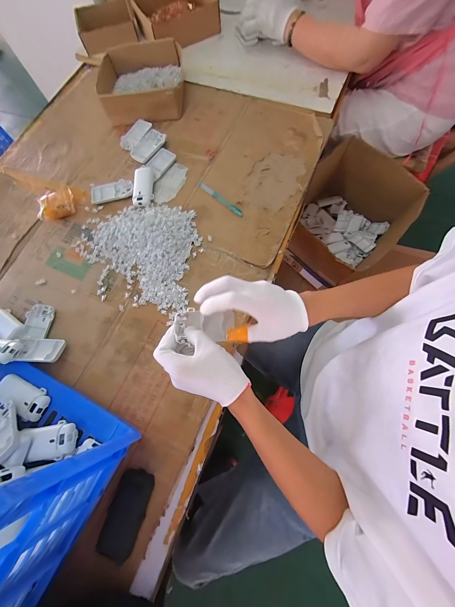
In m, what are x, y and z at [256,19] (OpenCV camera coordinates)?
(0.072, -0.715, 0.615)

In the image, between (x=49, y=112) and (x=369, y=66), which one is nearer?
(x=369, y=66)

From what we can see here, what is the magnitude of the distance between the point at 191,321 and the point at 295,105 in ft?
2.037

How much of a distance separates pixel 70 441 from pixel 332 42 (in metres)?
0.967

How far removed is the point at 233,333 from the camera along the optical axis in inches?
12.56

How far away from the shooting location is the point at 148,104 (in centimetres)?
58.6

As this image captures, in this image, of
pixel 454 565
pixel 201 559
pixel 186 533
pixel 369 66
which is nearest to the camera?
pixel 454 565

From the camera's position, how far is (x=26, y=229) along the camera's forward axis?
0.553 metres

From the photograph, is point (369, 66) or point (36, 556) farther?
point (369, 66)

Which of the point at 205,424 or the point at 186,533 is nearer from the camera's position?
the point at 205,424

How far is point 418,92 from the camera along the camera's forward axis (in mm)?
610

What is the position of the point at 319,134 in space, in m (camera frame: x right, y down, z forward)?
(0.216, -0.395, 0.572)

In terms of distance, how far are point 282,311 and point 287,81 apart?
0.681 meters

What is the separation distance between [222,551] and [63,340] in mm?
504

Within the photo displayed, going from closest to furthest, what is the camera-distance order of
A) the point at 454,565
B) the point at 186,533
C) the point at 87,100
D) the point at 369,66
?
the point at 454,565 < the point at 186,533 < the point at 369,66 < the point at 87,100

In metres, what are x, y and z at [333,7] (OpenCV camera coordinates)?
(0.282, -0.789, 0.651)

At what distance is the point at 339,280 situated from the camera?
0.734m

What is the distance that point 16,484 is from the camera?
18.7cm

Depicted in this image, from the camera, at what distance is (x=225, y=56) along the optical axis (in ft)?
2.198

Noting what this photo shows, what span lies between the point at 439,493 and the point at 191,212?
0.540 m

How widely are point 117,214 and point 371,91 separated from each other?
741 millimetres

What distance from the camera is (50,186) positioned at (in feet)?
1.902

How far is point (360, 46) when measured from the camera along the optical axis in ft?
1.833
